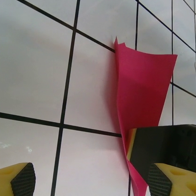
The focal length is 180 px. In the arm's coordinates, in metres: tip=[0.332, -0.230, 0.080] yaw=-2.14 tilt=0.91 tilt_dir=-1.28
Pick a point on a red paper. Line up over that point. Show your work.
Red paper: pixel (141, 94)
Where the gripper would land: (33, 159)
Gap right in the picture: about 0.133 m
Gap up in the picture: about 0.071 m
Picture right, in the arm's axes = (cos(yaw), sin(yaw)) = (cos(-2.14), sin(-2.14)) = (-0.539, -0.842)
Picture up, in the arm's axes = (-sin(yaw), cos(yaw)) = (0.842, -0.539)
Move = gap right * picture right + gap up * picture up = 0.133 * (-0.539, -0.842) + 0.071 * (0.842, -0.539) = (-0.012, -0.150) m
New position = tip + move = (0.332, -0.230) + (-0.012, -0.150) = (0.320, -0.380) m
Length of the move = sqrt((-0.012)^2 + (-0.150)^2) = 0.150 m
Already lined up (within 0.02 m)? 0.150 >= 0.02, so no
